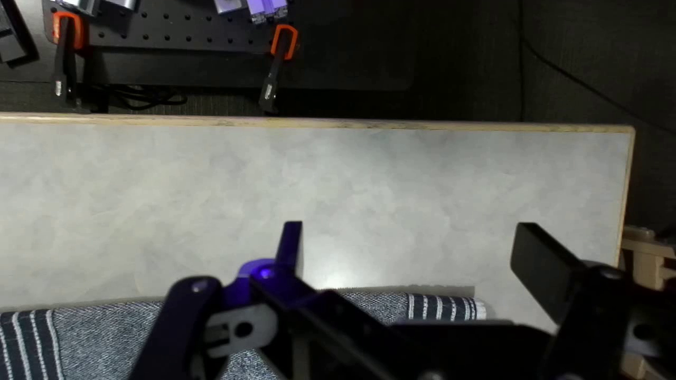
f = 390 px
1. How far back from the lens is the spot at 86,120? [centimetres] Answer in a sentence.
The depth of the spot at 86,120 is 46.5 cm.
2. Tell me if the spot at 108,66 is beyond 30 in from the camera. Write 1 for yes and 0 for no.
0
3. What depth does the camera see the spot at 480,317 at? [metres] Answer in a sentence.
The estimated depth of the spot at 480,317 from the camera is 0.545 m.
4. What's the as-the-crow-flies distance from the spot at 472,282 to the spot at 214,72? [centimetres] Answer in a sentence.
The spot at 472,282 and the spot at 214,72 sit about 46.5 cm from each other.
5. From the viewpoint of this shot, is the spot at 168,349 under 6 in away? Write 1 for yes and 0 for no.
1
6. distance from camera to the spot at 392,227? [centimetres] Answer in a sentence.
The spot at 392,227 lies at roughly 54.2 cm from the camera.
